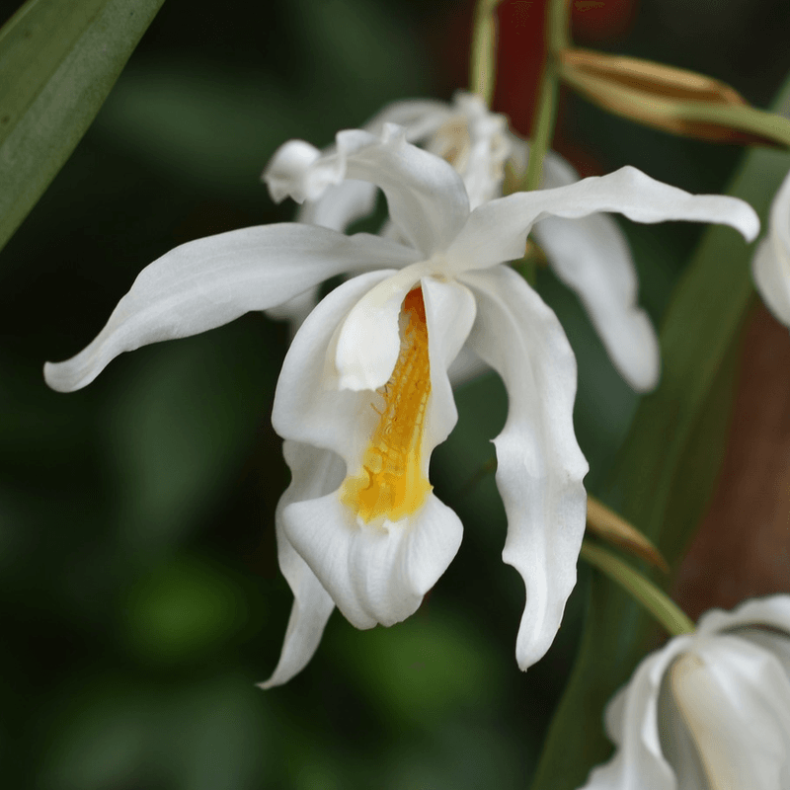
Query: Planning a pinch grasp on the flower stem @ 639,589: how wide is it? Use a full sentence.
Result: Measured across, the flower stem @ 639,589 comes to 0.1in.
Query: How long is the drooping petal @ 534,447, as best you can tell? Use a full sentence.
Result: In real life, the drooping petal @ 534,447 is about 1.6in long.
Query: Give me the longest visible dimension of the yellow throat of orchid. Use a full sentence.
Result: A ruler laid along the yellow throat of orchid would read about 1.0in.
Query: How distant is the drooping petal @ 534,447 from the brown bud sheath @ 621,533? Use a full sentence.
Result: A straight line from the brown bud sheath @ 621,533 to the drooping petal @ 534,447 would be 1.2in long.
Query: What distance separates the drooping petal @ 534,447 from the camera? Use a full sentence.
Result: In camera coordinates, the drooping petal @ 534,447 has a depth of 5.4in.
